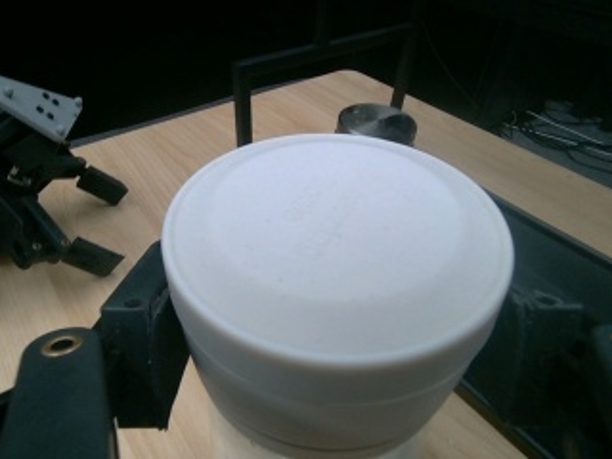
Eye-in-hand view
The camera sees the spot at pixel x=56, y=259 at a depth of twenty-seven centimetres.
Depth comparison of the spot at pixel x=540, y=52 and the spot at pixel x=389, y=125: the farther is the spot at pixel x=540, y=52.
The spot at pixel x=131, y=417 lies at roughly seven centimetres from the camera.
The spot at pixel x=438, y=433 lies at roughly twenty-five centimetres from the camera.
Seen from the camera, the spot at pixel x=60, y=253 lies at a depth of twenty-seven centimetres.
